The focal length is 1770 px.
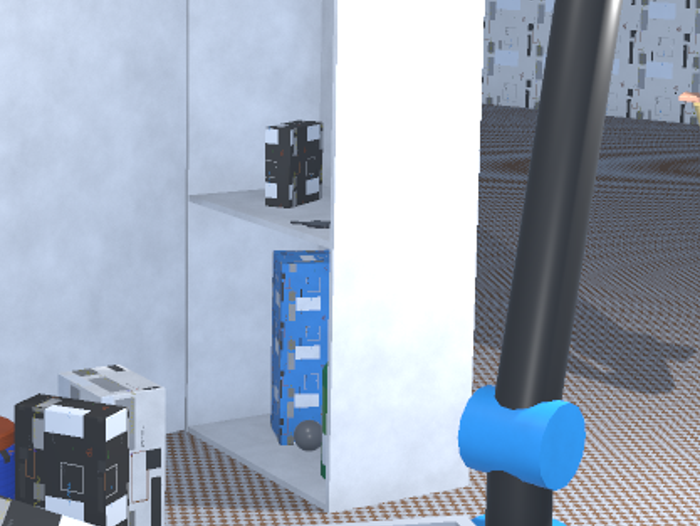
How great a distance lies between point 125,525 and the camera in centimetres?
149.0

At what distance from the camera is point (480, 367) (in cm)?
230.4

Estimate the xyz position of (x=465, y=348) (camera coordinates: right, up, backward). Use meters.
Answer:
(0.118, -0.087, -1.808)

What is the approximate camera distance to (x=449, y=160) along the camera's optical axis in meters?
1.753

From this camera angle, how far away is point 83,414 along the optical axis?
1.452m

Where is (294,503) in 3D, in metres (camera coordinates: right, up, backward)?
(-0.056, -0.240, -1.779)

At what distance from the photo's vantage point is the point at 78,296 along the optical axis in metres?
1.860

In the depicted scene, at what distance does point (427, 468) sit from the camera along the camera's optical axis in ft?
5.936

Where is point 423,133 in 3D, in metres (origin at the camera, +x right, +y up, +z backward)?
(0.072, 0.127, -1.730)

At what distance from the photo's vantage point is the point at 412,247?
68.82 inches

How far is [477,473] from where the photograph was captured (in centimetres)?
188.5

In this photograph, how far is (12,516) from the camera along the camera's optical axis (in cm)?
132.5
